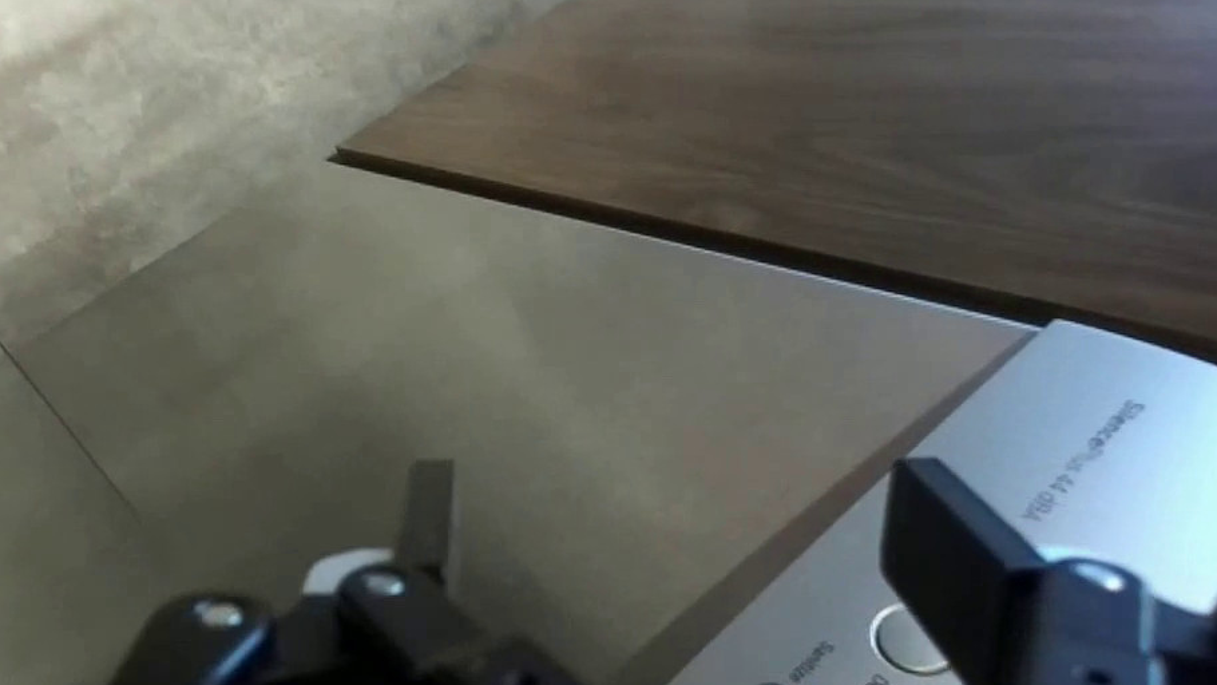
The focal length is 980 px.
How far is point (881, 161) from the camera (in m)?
0.464
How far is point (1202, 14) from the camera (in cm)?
46.4
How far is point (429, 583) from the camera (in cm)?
12.2
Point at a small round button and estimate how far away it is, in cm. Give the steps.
Position in the image: (903, 644)
Opposite edges: (879, 613), (925, 675)
Span in pixels = sqrt((925 - 879)^2 + (675 - 613)^2) = 77 px
Real span ≈ 2.1 cm
Depth = focal length * real span / span in pixels = 980 * 2.1 / 77 = 26.7 cm
